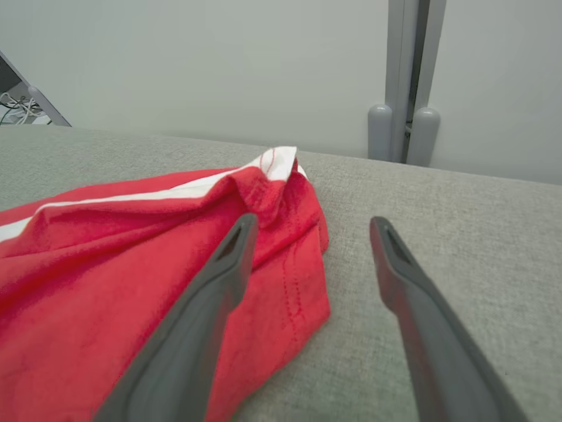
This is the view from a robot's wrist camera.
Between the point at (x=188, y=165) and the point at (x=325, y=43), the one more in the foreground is the point at (x=188, y=165).
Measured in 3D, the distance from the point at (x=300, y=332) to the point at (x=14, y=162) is 35 centimetres.
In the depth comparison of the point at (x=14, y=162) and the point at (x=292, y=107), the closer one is the point at (x=14, y=162).
